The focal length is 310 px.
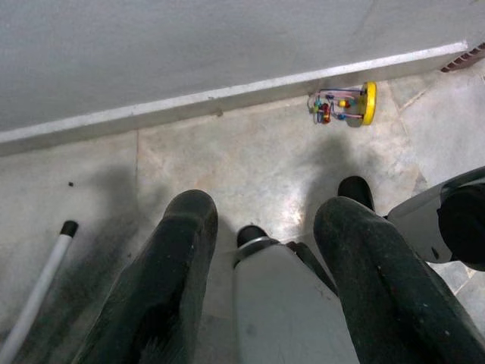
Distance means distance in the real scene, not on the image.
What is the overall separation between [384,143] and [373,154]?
3.5 cm

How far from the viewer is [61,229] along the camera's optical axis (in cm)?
61.6

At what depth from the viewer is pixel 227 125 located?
2.123ft

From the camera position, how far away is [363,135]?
2.205 feet

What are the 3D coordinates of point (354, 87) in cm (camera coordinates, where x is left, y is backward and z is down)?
(-23.6, -66.2, -20.5)

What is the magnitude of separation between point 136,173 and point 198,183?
12.9cm

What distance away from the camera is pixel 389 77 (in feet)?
2.175

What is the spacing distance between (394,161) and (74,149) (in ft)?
2.237

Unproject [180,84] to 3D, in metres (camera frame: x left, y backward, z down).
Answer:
(0.108, -0.511, -0.163)

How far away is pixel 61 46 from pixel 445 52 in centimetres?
66.2

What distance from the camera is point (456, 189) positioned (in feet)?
1.037

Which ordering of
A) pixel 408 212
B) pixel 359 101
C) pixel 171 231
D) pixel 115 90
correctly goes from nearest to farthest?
pixel 171 231 < pixel 408 212 < pixel 115 90 < pixel 359 101

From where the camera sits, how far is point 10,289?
614 mm

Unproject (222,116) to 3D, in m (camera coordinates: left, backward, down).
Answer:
(0.048, -0.652, -0.139)

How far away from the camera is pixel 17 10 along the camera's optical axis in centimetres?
28.0

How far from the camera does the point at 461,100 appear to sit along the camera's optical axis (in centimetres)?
68.8

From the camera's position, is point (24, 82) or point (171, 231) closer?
point (171, 231)

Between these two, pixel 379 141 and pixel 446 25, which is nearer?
pixel 446 25

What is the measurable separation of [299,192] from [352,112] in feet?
0.687

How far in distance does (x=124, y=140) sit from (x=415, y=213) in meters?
0.544

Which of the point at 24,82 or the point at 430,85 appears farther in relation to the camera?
the point at 430,85

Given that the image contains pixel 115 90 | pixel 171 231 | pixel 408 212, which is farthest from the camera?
pixel 115 90

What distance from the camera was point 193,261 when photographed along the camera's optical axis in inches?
2.56
